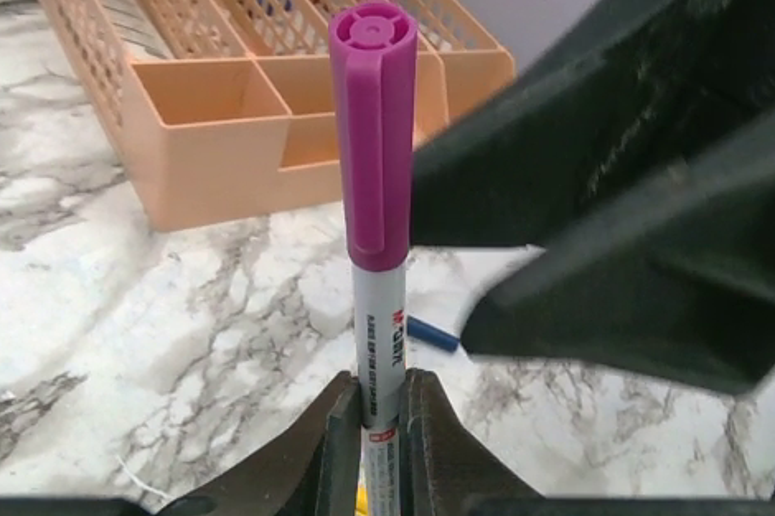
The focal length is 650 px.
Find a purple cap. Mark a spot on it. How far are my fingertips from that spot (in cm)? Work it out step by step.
Where the fingertips would meet: pixel (382, 385), depth ≈ 14.9 cm
Purple cap: pixel (371, 33), depth ≈ 8.7 cm
Ahead = object depth − fingertip depth = 8.7 − 14.9 = -6.2 cm
Right of the fingertips ≈ 0.2 cm
Down from the fingertips ≈ -5.5 cm
Total distance = √(ahead² + right² + down²) = √((-6.2)² + 0.2² + (-5.5)²) = 8.3 cm
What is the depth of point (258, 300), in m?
0.424
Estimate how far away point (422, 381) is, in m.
0.134
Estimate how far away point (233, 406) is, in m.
0.371
